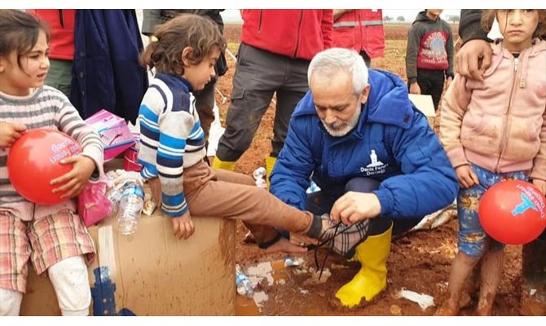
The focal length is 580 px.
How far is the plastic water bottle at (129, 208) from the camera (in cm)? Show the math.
Edge pixels: (135, 183), (125, 234)
Actual size ≈ 24.4 cm
Size in the image = sqrt((135 - 125)^2 + (234 - 183)^2) = 52 px
Distance = focal length * actual size / size in the image = 580 * 24.4 / 52 = 272.2 cm
